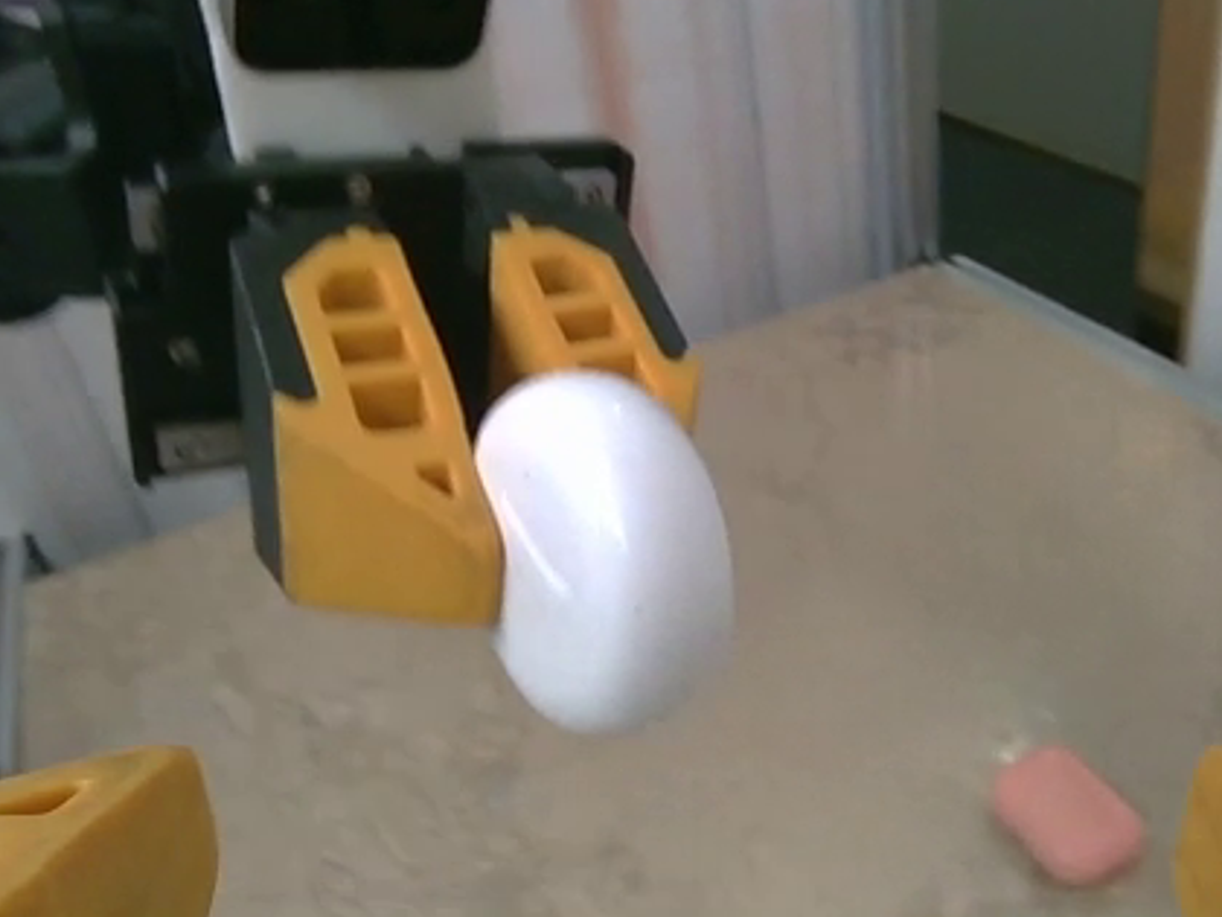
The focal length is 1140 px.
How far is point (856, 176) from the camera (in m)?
0.968
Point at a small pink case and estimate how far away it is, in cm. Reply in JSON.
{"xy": [1069, 816], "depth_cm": 46.6}
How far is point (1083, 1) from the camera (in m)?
2.830
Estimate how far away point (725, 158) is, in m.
0.907
